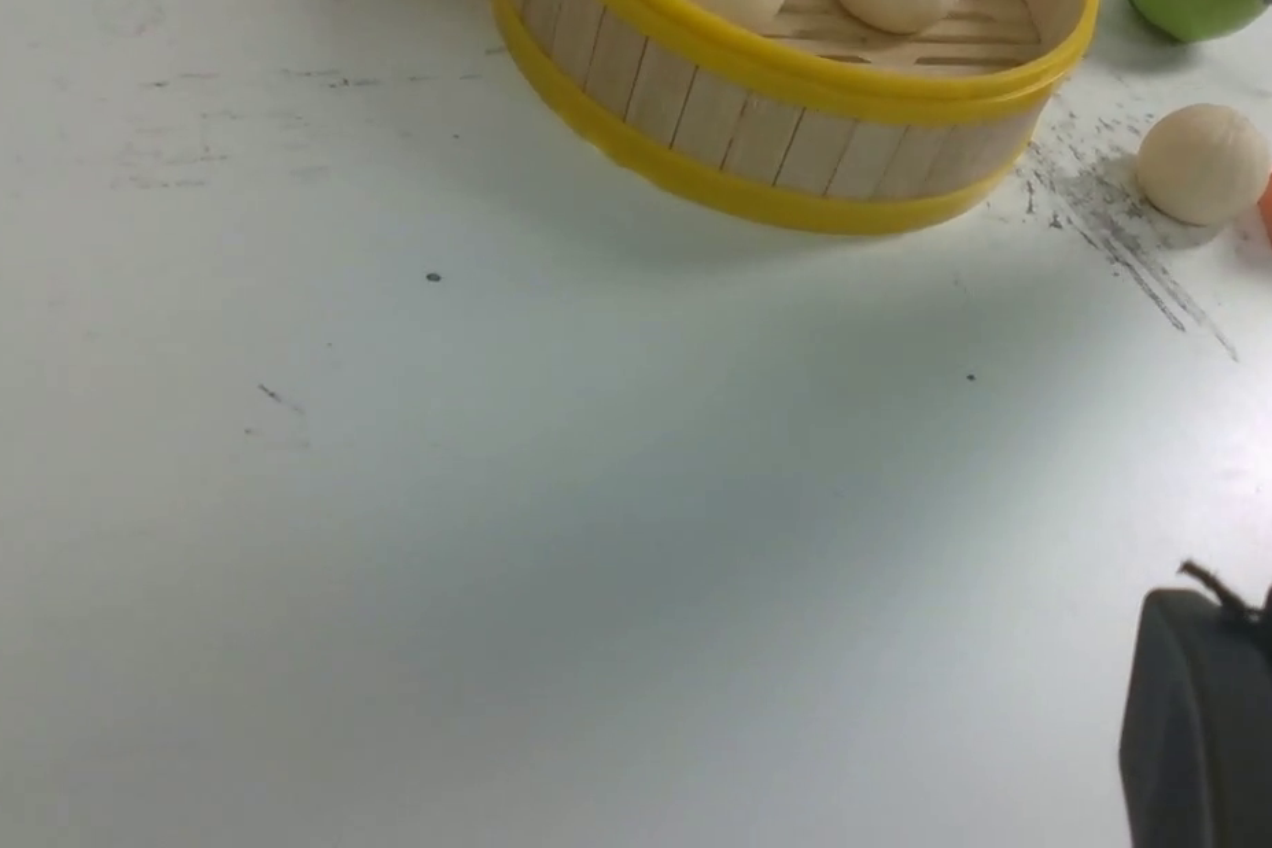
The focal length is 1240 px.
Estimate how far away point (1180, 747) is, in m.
0.100
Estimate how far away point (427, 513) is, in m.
0.331
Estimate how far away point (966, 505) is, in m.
0.388
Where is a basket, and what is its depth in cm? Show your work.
Location: (825, 125)
Endpoints: (508, 47), (1086, 47)
Apparent size = 1086 - 508 = 578 px
Physical size ≈ 20.7 cm
Distance = focal length * physical size / apparent size = 1240 * 20.7 / 578 = 44.4 cm
